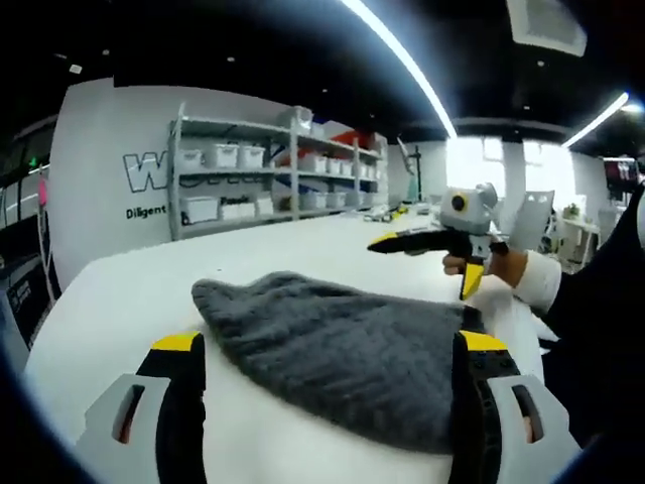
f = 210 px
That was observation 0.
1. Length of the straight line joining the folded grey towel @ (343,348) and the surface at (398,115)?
Estimated: 490.3 centimeters.
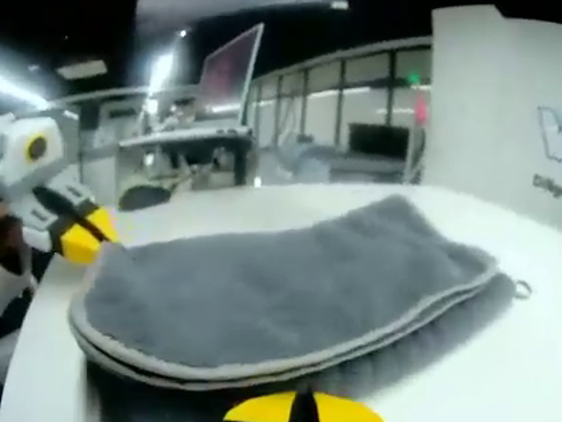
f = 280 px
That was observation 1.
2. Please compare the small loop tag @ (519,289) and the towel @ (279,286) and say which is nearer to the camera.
Closer: the towel
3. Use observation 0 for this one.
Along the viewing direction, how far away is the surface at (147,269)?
That's 45.3 centimeters.
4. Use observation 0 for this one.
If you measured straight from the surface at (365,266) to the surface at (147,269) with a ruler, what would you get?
Just about 60.8 centimeters.
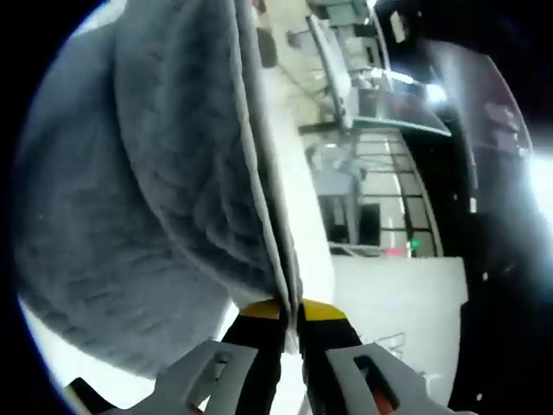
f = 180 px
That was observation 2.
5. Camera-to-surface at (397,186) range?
376.1 centimeters or so.
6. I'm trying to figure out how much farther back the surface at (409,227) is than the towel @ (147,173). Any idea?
Estimated 302.3 centimeters.
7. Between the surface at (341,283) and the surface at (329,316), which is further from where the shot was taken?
It would be the surface at (341,283).
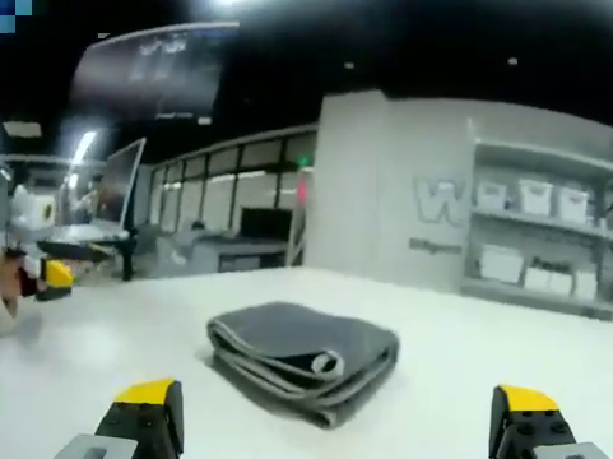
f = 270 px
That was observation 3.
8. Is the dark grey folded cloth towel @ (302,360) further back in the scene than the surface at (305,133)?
no
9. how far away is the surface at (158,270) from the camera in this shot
Close to 245.7 centimeters.
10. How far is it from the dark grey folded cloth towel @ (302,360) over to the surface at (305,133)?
About 401.7 centimeters, straight-line.
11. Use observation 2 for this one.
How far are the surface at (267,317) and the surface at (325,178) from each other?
roughly 220.2 centimeters
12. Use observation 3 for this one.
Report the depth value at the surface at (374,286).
Roughly 95.9 centimeters.
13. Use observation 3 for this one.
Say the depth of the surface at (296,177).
Depth: 394.0 centimeters.
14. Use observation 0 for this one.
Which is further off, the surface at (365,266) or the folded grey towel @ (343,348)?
The surface at (365,266), I'd say.
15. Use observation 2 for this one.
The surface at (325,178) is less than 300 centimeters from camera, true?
yes
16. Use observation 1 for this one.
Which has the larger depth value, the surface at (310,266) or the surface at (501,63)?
My answer is the surface at (501,63).
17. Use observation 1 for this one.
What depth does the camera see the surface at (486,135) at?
209.8 centimeters.
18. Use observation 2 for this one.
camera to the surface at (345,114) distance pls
Maybe 32.6 centimeters.
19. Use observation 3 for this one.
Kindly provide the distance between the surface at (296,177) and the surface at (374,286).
Estimated: 316.1 centimeters.
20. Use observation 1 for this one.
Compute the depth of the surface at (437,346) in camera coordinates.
Estimated at 14.6 centimeters.
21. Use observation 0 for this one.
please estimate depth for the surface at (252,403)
13.2 centimeters.
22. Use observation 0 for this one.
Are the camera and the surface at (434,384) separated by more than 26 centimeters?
no
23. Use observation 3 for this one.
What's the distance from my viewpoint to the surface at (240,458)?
14.3 centimeters or so.
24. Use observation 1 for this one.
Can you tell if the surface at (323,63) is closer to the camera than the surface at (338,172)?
no
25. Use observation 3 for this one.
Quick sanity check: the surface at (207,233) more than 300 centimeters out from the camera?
no
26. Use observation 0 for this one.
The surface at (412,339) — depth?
The camera is 18.3 centimeters from the surface at (412,339).
